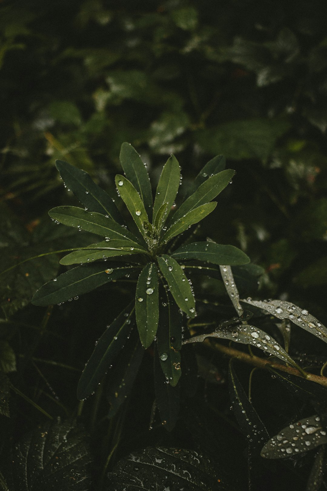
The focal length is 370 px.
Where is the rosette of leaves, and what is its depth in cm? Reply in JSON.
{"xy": [140, 257], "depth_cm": 21.8}
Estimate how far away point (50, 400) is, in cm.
25.4
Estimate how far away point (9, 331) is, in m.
0.260
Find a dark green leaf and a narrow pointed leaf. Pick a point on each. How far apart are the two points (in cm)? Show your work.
Dark green leaf: at (78, 282), depth ≈ 19.1 cm
Narrow pointed leaf: at (247, 339), depth ≈ 19.3 cm
Gap in the image plane ≈ 9.4 cm
Depth gap = 19.3 - 19.1 = 0.2 cm
Distance = √(gap in the image plane² + depth gap²) = √(9.4² + 0.2²) = 9.4 cm
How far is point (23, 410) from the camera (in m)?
0.247
